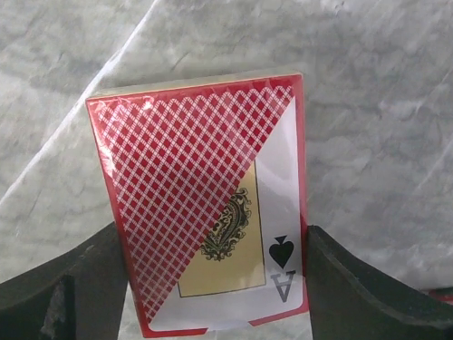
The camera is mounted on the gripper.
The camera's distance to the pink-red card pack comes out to 121 millimetres.
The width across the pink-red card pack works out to 63 millimetres.
